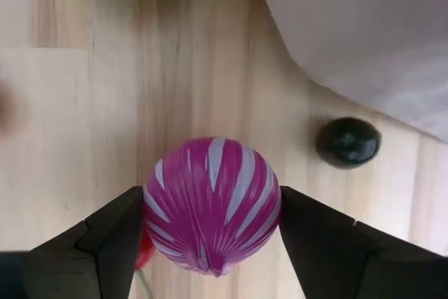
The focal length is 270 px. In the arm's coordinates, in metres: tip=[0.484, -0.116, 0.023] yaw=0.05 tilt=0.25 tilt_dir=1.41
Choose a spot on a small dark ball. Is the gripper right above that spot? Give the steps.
Small dark ball: pixel (348, 140)
Where the gripper would land: (218, 197)
Gap right in the picture ≈ 0.058 m
Gap up in the picture ≈ 0.022 m
Picture right, in the arm's axes = (cos(yaw), sin(yaw)) = (cos(0.05), sin(0.05)) = (0.999, 0.050)
Picture up, in the arm's axes = (-sin(yaw), cos(yaw)) = (-0.050, 0.999)
Move = gap right × picture right + gap up × picture up = 0.058 × (0.999, 0.050) + 0.022 × (-0.050, 0.999) = (0.057, 0.025) m
New position = tip + move = (0.484, -0.116) + (0.057, 0.025) = (0.541, -0.091) m
Length of the move = √(0.057² + 0.025²) = 0.062 m
Lined up (within 0.02 m)? 0.062 ≥ 0.02, so no
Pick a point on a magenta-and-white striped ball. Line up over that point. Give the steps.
Magenta-and-white striped ball: pixel (211, 188)
Where the gripper would land: (218, 197)
Gap right in the picture ≈ -0.006 m
Gap up in the picture ≈ 0.009 m
Picture right, in the arm's axes = (cos(yaw), sin(yaw)) = (cos(0.05), sin(0.05)) = (0.999, 0.050)
Picture up, in the arm's axes = (-sin(yaw), cos(yaw)) = (-0.050, 0.999)
Move = gap right × picture right + gap up × picture up = -0.006 × (0.999, 0.050) + 0.009 × (-0.050, 0.999) = (-0.006, 0.009) m
New position = tip + move = (0.484, -0.116) + (-0.006, 0.009) = (0.478, -0.107) m
Length of the move = √((-0.006)² + 0.009²) = 0.011 m
Lined up already (within 0.02 m)? 0.011 < 0.02, so yes
